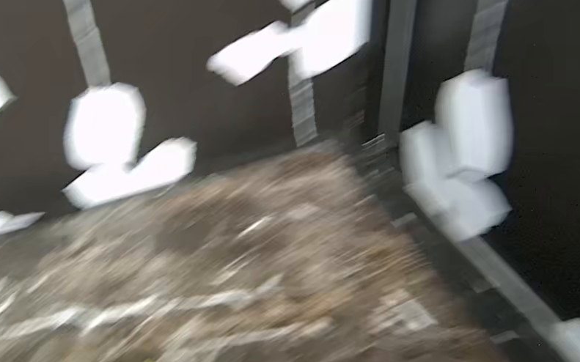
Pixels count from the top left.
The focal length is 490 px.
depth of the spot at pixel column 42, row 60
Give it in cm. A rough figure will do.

45

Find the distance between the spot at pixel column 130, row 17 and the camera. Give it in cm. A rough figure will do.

47

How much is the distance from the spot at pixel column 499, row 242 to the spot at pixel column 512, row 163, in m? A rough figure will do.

0.07

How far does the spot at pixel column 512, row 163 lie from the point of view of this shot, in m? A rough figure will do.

0.44

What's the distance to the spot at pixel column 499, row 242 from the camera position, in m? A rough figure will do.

0.47

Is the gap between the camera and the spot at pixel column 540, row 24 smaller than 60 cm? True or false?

True.

